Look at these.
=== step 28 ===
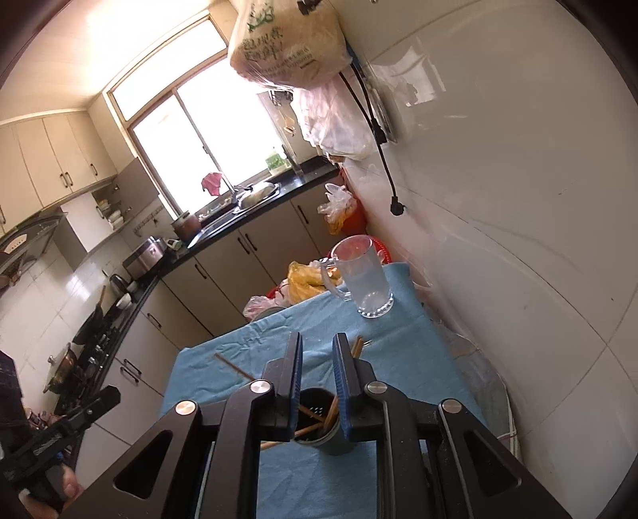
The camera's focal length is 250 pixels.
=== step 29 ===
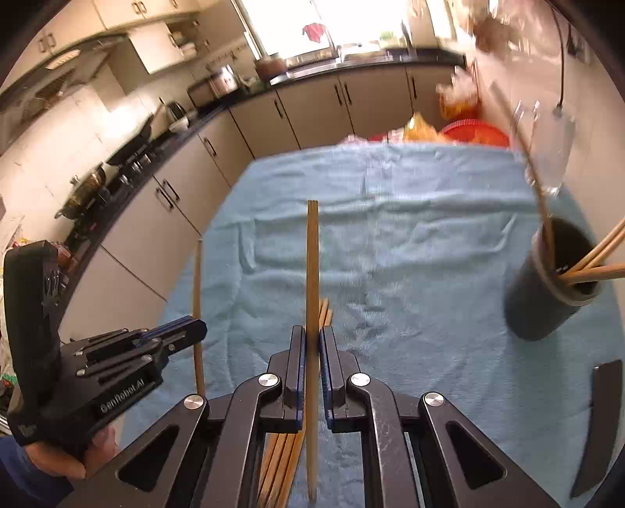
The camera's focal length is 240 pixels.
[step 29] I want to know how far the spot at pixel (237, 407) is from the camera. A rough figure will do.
63 mm
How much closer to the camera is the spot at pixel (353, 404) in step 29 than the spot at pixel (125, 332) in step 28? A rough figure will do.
972 mm
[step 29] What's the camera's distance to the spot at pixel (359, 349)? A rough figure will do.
219 mm
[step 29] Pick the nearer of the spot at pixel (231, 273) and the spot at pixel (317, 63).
the spot at pixel (231, 273)
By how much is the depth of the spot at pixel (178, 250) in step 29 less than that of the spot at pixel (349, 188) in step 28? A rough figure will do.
244 mm
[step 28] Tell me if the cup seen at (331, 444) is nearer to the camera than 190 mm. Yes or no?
no
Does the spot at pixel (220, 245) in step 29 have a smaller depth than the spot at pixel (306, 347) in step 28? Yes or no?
yes
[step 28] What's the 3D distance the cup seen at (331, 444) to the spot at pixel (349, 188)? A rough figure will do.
1226 mm
